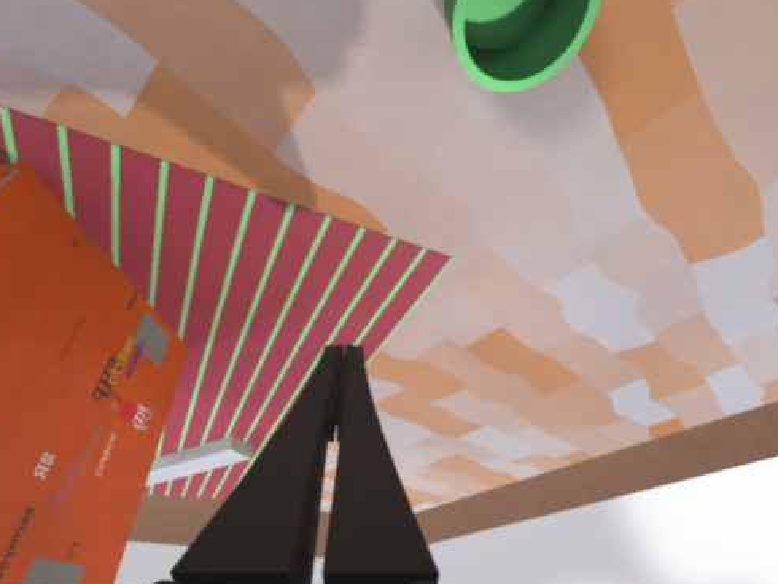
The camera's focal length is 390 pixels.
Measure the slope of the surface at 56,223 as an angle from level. About 90°.
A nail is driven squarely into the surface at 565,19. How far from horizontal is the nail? About 5°.
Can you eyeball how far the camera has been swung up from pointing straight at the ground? About 48°.
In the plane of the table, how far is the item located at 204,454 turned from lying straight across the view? About 24°.
